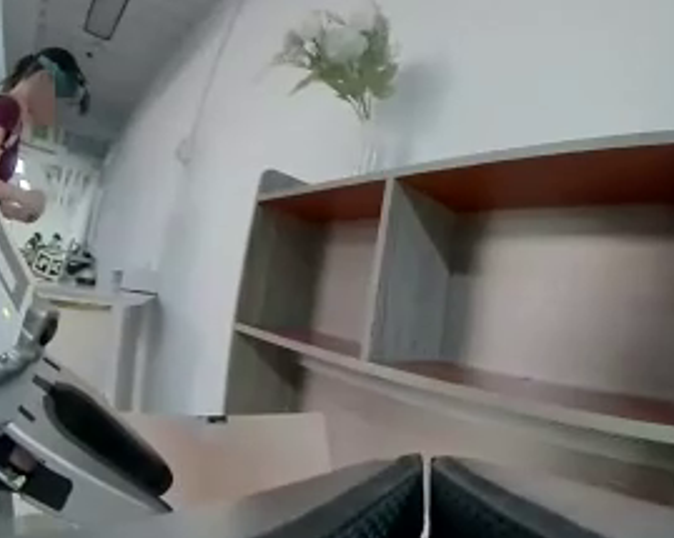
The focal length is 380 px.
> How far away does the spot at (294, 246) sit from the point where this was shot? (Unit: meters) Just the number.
0.677
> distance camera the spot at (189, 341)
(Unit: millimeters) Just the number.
1069
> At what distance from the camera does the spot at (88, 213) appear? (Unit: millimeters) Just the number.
3468
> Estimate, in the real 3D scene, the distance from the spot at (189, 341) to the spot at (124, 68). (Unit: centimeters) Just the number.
236.6
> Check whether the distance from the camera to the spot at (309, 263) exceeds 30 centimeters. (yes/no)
Yes
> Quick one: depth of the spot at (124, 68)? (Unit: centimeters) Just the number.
243.5
